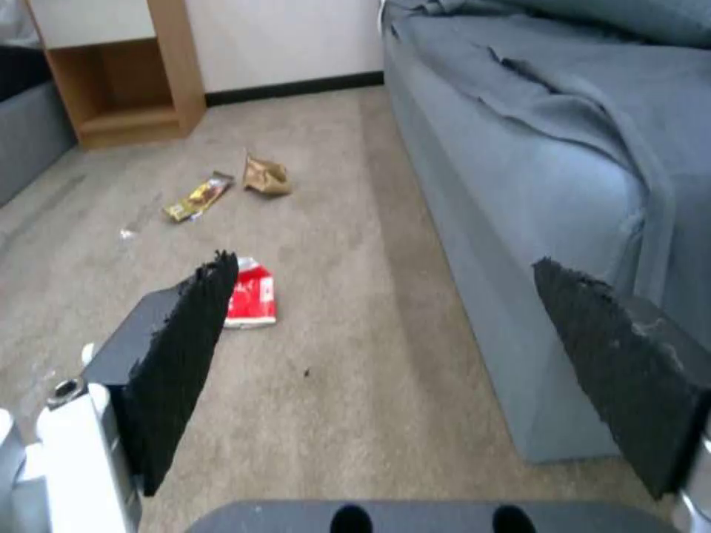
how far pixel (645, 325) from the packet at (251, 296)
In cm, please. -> 64.3 centimeters
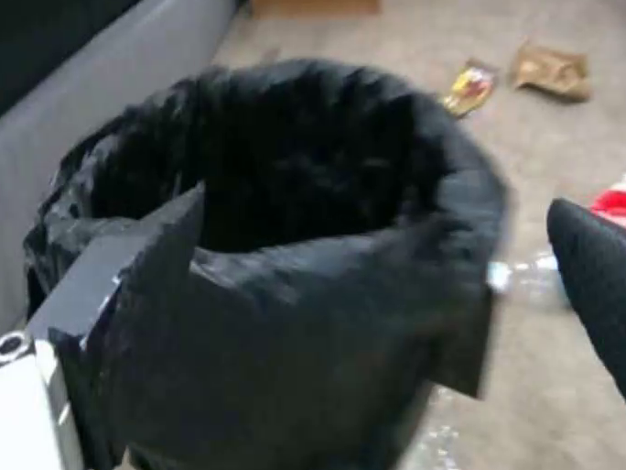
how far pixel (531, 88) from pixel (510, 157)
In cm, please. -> 25.6 centimeters
